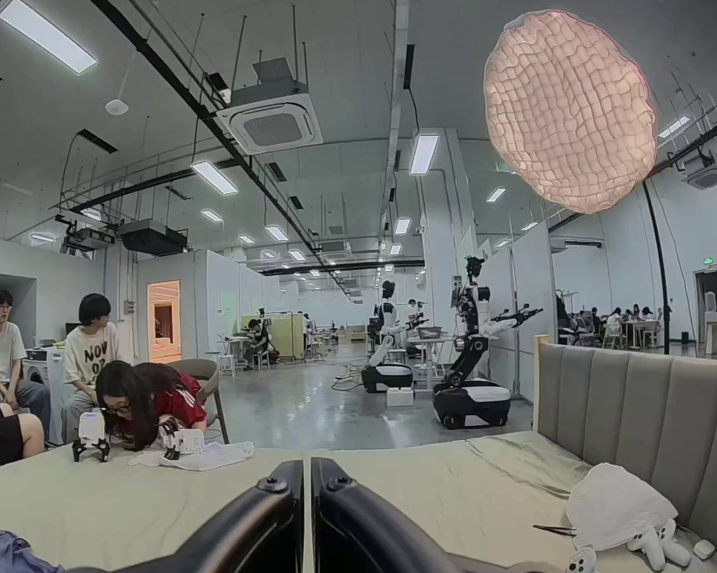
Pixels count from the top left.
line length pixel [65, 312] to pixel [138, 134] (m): 4.5
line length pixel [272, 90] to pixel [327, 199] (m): 5.5
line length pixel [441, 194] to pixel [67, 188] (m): 9.4
